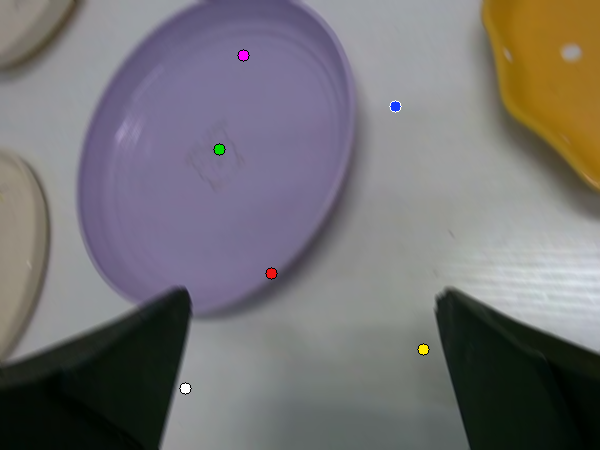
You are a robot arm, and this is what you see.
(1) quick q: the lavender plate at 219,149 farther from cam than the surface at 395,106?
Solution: Yes.
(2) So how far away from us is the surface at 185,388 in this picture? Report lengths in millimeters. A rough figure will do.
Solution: Somewhere near 238 millimetres.
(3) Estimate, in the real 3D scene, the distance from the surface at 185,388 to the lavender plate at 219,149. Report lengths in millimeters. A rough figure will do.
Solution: approx 145 millimetres
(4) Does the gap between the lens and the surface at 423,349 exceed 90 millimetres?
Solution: Yes.
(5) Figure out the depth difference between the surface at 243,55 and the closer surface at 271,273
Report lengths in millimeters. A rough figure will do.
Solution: By about 68 millimetres.
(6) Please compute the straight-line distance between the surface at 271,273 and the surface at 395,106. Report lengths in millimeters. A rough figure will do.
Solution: About 110 millimetres apart.
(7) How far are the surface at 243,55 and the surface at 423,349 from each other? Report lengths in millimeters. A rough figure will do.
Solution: It comes to 209 millimetres.
